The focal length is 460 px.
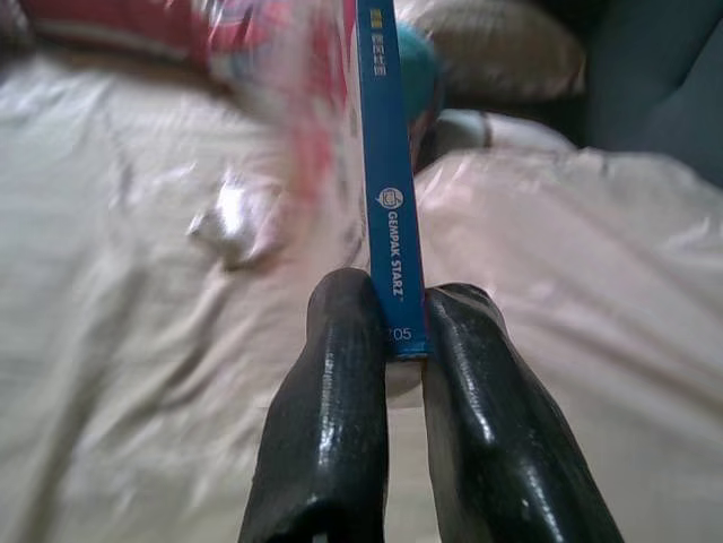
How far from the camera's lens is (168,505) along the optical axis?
35.5 centimetres

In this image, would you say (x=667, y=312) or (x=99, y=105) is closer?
(x=667, y=312)

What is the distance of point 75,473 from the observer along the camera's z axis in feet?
1.18

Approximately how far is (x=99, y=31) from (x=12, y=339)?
667 millimetres

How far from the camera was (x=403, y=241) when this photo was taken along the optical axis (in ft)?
0.31

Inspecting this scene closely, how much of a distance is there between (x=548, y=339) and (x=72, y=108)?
2.577ft

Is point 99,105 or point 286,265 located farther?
point 99,105

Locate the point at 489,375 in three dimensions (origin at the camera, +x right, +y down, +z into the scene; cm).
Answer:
(1.8, 1.5, 6.6)

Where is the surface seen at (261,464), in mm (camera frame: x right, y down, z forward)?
(-14, 26, 63)

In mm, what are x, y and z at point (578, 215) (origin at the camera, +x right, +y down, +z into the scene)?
(246, -65, 521)

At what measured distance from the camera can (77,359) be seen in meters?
0.43

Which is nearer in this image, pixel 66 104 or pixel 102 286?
pixel 102 286

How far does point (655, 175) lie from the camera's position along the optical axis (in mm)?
573

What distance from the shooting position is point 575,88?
0.85 m

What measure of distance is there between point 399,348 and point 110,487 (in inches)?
14.63

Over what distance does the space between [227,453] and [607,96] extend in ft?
2.72

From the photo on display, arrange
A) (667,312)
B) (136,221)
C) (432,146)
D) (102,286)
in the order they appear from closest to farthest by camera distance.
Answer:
(667,312)
(102,286)
(136,221)
(432,146)

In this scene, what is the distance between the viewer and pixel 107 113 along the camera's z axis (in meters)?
0.73

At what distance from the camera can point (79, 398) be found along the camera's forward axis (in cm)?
40.0

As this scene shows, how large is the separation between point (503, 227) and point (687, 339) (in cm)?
20.0

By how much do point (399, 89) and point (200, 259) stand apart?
48.6 cm

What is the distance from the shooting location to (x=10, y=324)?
443 millimetres

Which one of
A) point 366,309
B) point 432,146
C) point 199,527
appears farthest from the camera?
point 432,146
